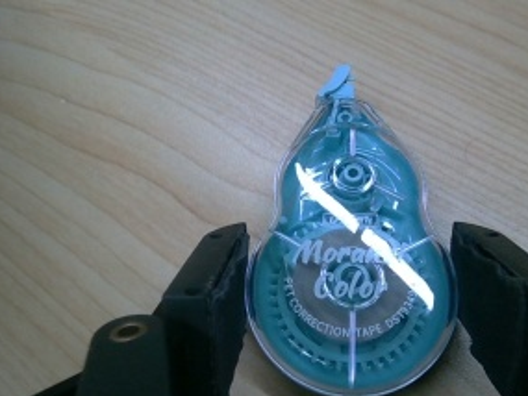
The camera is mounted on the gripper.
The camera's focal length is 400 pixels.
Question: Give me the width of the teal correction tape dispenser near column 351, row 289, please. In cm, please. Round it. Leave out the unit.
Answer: 4

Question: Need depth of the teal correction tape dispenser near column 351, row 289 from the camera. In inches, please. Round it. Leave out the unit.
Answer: 3

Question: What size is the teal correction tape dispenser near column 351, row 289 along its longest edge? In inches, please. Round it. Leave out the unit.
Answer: 2

